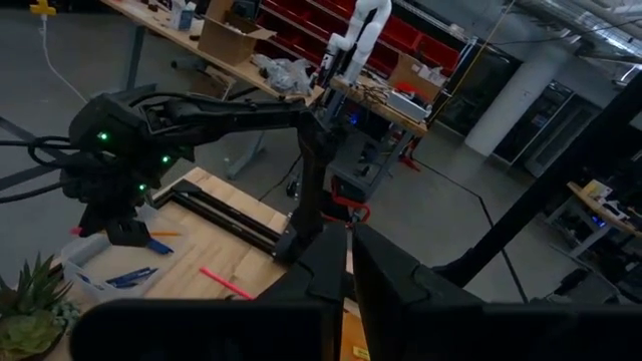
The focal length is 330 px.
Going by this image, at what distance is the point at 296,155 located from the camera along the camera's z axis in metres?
3.455

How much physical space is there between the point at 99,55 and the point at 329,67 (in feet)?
7.963

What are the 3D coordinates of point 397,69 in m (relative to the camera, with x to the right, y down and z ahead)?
(0.662, -1.009, 2.873)

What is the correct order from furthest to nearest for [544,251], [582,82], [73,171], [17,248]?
[582,82], [544,251], [17,248], [73,171]

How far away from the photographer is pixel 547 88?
5.433 metres

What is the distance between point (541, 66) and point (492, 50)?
0.800m

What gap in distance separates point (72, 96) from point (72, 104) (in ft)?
0.408

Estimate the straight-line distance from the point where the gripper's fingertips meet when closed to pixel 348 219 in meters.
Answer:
2.542

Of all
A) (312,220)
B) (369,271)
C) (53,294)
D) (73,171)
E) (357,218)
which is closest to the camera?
(369,271)

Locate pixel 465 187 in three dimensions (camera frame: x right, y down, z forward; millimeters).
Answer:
(2237, 56, 5070)

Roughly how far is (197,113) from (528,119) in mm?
6563

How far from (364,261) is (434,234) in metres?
3.525

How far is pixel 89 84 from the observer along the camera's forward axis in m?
2.701

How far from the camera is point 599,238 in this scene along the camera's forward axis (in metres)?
4.432

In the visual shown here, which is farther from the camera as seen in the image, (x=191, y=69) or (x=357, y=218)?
(x=191, y=69)

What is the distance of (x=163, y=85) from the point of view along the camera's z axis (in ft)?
10.629

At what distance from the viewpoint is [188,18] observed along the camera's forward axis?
232.8cm

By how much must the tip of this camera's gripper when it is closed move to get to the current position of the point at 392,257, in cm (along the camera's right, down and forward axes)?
(0.7, -0.1, -3.1)

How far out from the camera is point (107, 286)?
538 mm

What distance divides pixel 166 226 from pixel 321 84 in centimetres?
208.4

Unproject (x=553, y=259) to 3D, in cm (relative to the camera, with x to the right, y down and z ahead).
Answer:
(304.7, 100.4, 425.7)

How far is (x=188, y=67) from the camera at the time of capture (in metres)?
3.848

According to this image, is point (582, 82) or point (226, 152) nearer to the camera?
point (226, 152)

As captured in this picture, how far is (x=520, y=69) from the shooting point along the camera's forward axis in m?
5.358

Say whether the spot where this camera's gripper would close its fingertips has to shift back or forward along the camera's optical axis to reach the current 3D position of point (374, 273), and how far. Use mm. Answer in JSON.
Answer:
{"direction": "back", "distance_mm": 31}

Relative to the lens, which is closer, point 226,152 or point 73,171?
point 73,171

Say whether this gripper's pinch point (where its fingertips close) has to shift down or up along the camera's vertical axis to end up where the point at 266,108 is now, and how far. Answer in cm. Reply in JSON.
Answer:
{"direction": "up", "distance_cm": 14.3}
